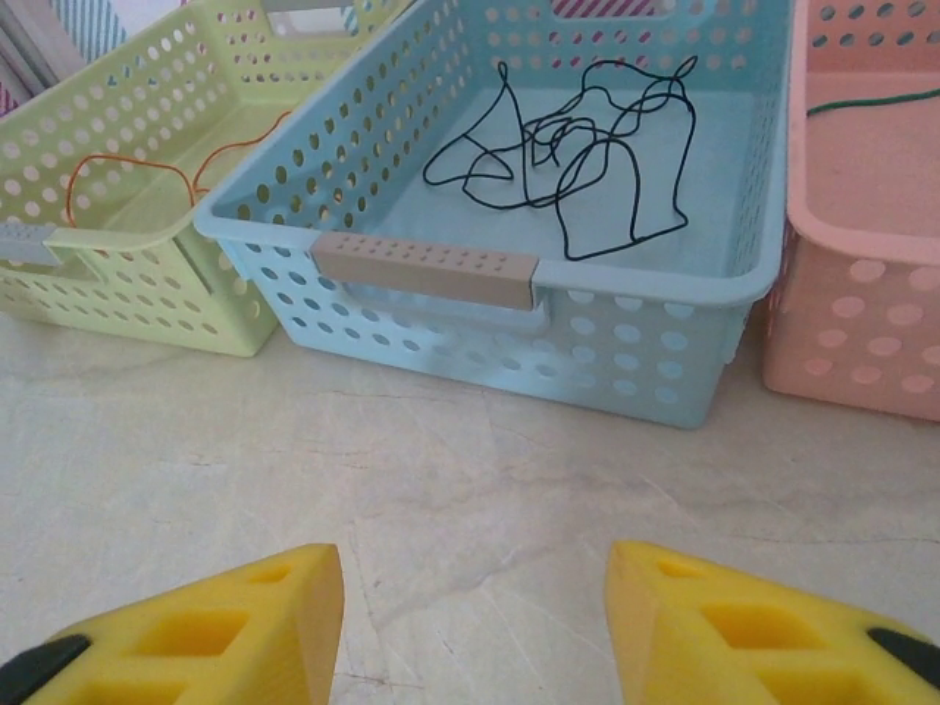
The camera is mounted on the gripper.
1. Is the separation between the pink basket seen at (x=854, y=331) and the tool tip below 10 cm? Answer yes or no.
No
2. How far forward until the jaws are level with the smooth blue plastic basket seen at (x=632, y=334)? Tell me briefly.
9.8 cm ahead.
3. Tell me if the smooth blue plastic basket seen at (x=632, y=334) is further right than the fingers. Answer yes or no.
Yes
